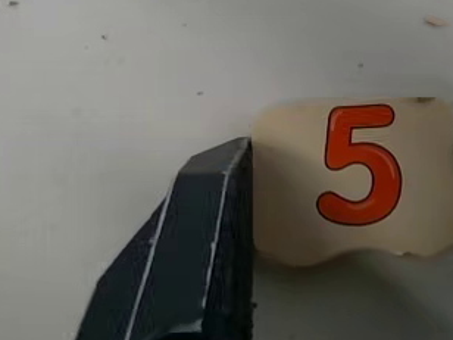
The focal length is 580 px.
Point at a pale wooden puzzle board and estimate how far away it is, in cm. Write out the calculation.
Pixel: (418, 220)
Edge pixels: (350, 100), (361, 248)
Apparent span = √((361 - 350)² + (248 - 100)²) = 148 px
Real span ≈ 2.6 cm
Distance from the camera = focal length · real span / apparent span = 580 · 2.6 / 148 = 10.2 cm
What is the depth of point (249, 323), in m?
0.086
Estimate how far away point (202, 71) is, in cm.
11.4
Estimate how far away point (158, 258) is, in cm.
6.5
